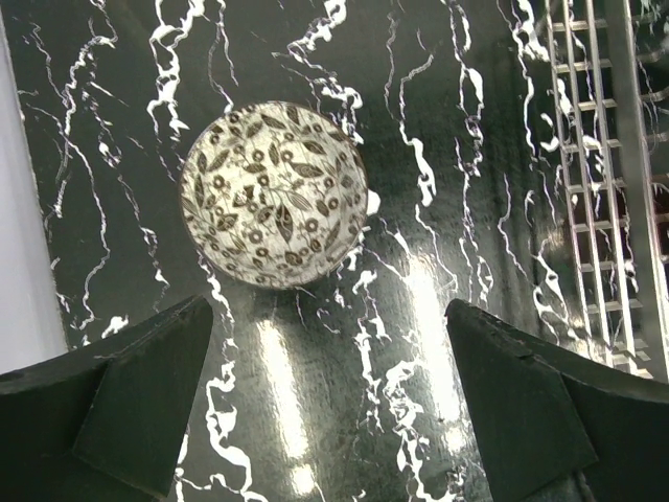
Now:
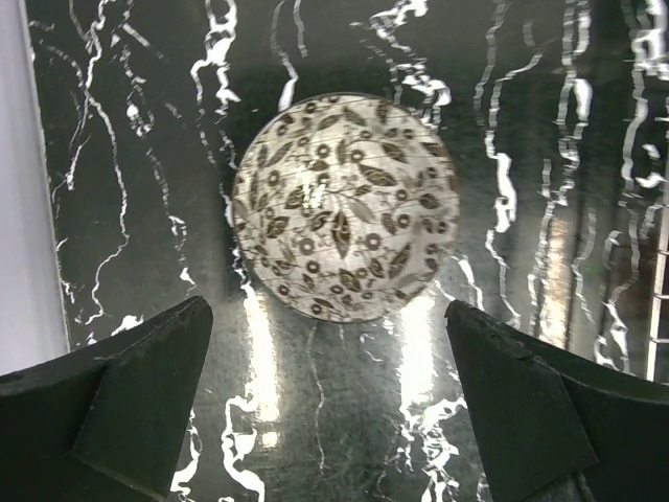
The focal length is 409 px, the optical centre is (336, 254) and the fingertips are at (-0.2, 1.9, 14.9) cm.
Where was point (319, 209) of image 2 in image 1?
[263, 204]
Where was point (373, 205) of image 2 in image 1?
[308, 195]
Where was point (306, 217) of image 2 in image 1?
[253, 212]
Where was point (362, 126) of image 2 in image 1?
[282, 128]
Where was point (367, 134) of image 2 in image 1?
[289, 135]
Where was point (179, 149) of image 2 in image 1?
[144, 172]
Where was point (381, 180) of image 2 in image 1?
[310, 173]
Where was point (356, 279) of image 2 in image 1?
[300, 257]
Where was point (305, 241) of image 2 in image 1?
[254, 232]
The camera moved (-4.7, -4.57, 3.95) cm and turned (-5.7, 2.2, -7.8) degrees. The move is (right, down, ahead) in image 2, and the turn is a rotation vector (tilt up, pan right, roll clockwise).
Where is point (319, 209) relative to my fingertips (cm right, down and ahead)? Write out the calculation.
Same point in image 1: (263, 204)
Lens distortion: small
Without the rotation = (263, 204) rotated by (5.7, -2.2, 7.8) degrees = (256, 151)
Disparity in x = 256 - 319 = -63 px
Pixels from centre = 256 - 336 = -80 px
Depth = (focal length * move right - pixels from centre * move ahead) / disparity = (409 * (-4.7) - (-80) * 3.95) / (-63) = (-1922.3 - (-316)) / (-63) = -1606.3 / (-63) = 25.5 cm
Right of the camera = (x - centre x) * depth / focal length = (319 - 336) * 25.5 / 409 = -1.1 cm
Down from the camera = (y - centre y) * depth / focal length = (209 - 254) * 25.5 / 409 = -2.8 cm
From the fingertips = (right, down, depth) - fingertips = (-1.1, -2.8, 25.5) - (-0.2, 1.9, 14.9) = (-0.9, -4.7, 10.6) cm
Would closing now pinch that exact spot? no
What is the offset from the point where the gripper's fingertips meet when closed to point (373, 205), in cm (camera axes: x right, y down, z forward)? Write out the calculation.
Same point in image 1: (308, 195)
Lens distortion: small
Without the rotation = (308, 195) rotated by (5.7, -2.2, 7.8) degrees = (303, 148)
Disparity in x = 303 - 373 = -70 px
Pixels from centre = 303 - 336 = -33 px
Depth = (focal length * move right - pixels from centre * move ahead) / disparity = (409 * (-4.7) - (-33) * 3.95) / (-70) = (-1922.3 - (-130.35)) / (-70) = -1791.95 / (-70) = 25.6 cm
Right of the camera = (x - centre x) * depth / focal length = (373 - 336) * 25.6 / 409 = 2.3 cm
Down from the camera = (y - centre y) * depth / focal length = (205 - 254) * 25.6 / 409 = -3.1 cm
From the fingertips = (right, down, depth) - fingertips = (2.3, -3.1, 25.6) - (-0.2, 1.9, 14.9) = (2.5, -5.0, 10.7) cm
Would closing now pinch that exact spot? no
